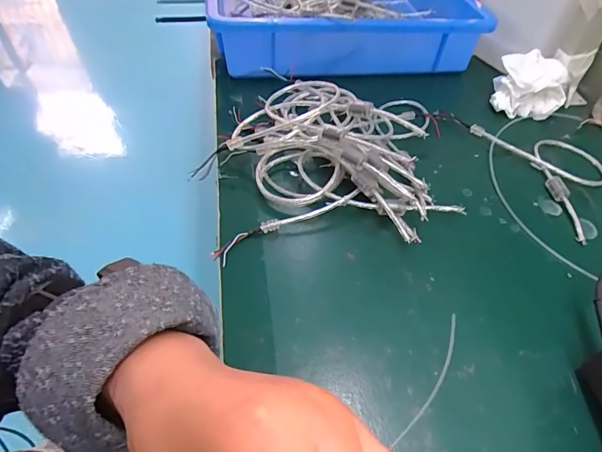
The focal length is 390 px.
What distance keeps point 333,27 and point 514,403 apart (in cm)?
42.7

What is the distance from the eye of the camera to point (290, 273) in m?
0.348

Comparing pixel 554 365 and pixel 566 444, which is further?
pixel 554 365

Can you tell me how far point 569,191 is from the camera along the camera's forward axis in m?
0.409

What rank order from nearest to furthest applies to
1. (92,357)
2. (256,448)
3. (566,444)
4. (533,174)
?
(256,448) < (92,357) < (566,444) < (533,174)

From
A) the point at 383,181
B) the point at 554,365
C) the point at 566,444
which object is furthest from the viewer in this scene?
the point at 383,181

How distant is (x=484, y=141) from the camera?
0.462 m

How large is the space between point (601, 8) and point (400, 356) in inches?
18.16

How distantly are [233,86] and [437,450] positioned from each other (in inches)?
17.52

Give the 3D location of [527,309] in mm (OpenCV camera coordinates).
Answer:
(194, 72, 325)

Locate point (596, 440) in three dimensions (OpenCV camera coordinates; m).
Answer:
(0.209, 0.152, 0.264)

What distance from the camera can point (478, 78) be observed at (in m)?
0.533

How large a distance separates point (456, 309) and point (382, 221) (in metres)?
0.107

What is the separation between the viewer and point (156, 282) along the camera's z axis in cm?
22.0

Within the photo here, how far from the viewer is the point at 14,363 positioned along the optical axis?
0.223m

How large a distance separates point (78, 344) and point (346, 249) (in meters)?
0.227

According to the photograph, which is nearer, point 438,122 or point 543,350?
point 543,350

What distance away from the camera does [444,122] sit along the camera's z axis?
480 mm

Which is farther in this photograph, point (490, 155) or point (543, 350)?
point (490, 155)

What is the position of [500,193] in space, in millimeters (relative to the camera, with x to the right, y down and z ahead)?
(216, -36, 412)

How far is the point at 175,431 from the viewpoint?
0.139 m

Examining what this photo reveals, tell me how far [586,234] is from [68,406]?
442 mm

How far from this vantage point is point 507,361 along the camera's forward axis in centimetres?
29.7
